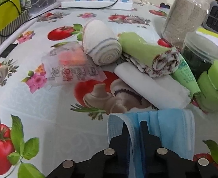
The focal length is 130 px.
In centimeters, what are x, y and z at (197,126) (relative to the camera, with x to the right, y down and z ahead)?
(11.0, 4.8, 13.5)

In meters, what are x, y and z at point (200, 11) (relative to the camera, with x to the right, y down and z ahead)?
(0.159, -0.146, 0.171)

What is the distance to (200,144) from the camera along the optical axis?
120mm

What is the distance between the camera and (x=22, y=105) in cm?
15.2

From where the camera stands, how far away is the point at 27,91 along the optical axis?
0.168 m

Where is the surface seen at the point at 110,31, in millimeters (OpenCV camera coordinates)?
(0, -81, 179)

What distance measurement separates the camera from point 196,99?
15.6cm

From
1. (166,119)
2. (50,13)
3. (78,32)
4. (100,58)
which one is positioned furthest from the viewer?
(50,13)

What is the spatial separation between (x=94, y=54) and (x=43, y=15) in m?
0.354

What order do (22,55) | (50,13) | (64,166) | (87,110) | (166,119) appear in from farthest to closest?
(50,13), (22,55), (87,110), (166,119), (64,166)

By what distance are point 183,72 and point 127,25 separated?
205 millimetres

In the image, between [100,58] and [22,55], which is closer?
[100,58]

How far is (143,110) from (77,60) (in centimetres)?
10.8

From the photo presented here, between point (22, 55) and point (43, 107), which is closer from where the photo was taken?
point (43, 107)

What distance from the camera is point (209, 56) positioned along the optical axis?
14.1cm

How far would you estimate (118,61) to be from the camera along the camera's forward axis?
0.204m

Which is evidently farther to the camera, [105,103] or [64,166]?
[105,103]

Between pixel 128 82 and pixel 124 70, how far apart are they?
18mm

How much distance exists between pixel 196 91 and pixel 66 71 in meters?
0.165

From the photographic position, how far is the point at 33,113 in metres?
0.146

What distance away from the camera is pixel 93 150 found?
4.83 inches

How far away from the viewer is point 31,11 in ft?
1.307

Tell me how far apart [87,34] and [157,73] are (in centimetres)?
11.4
